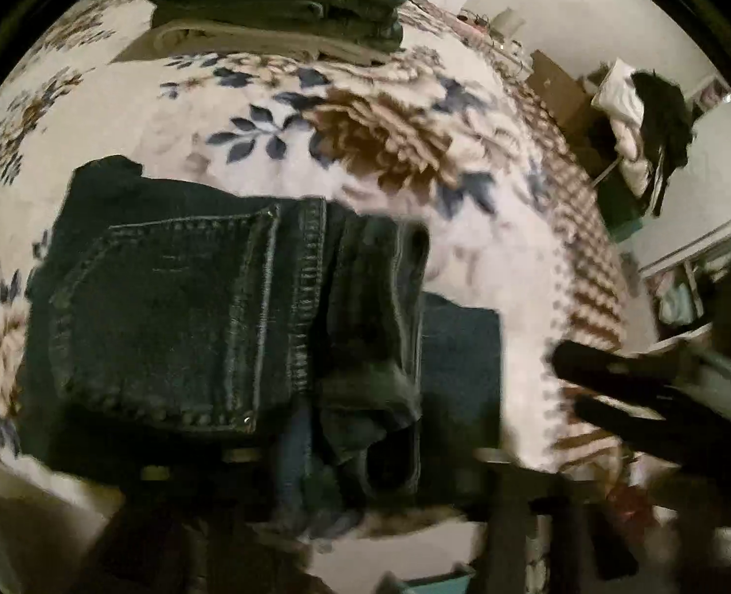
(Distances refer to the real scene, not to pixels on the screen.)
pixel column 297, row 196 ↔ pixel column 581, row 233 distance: 39.2cm
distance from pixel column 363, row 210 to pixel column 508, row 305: 14.8cm
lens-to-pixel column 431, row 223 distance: 24.0cm
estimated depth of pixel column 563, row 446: 22.5cm
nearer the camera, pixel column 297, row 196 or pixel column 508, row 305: pixel column 297, row 196
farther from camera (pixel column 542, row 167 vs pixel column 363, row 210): pixel column 542, row 167
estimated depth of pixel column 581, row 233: 35.1cm
